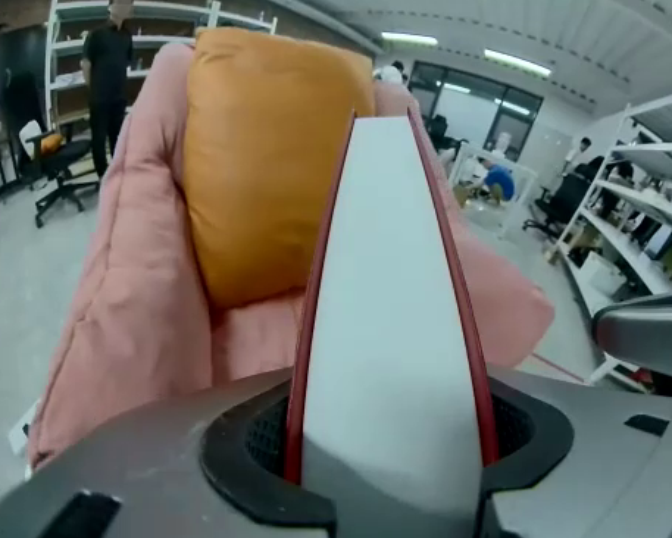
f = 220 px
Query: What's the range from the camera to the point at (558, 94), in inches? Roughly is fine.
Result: ~95 in
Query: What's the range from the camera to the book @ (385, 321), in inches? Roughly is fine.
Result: ~3 in
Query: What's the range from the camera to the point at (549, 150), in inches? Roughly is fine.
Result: ~119 in
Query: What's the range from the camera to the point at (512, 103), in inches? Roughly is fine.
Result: ~125 in
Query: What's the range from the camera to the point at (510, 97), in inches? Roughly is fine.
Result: ~124 in
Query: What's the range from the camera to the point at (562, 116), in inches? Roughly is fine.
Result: ~101 in
